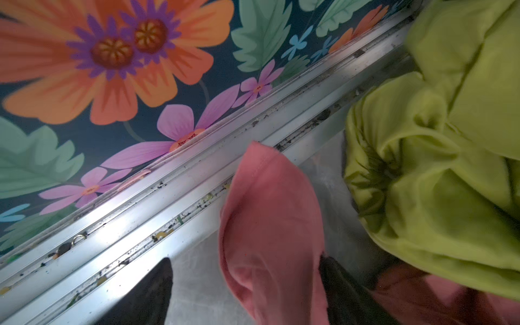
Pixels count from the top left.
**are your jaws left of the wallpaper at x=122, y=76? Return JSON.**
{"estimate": false}

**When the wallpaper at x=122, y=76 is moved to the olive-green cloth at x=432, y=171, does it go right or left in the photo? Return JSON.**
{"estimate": "right"}

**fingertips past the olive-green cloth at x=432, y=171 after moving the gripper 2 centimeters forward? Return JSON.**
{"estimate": false}

